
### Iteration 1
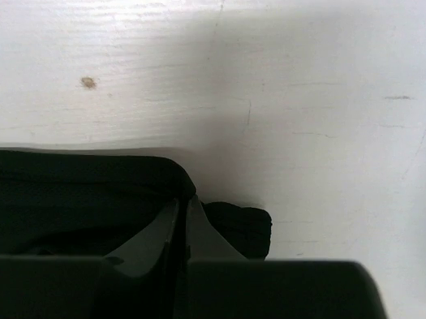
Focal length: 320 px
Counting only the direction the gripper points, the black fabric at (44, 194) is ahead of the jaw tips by 0.7 cm.

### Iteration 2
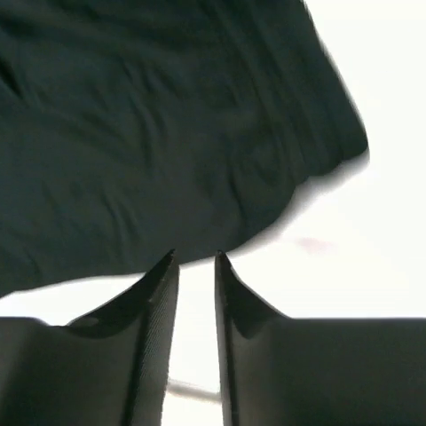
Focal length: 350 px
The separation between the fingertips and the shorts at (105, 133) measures 15.4 cm.
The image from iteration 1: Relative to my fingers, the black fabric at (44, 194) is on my left.
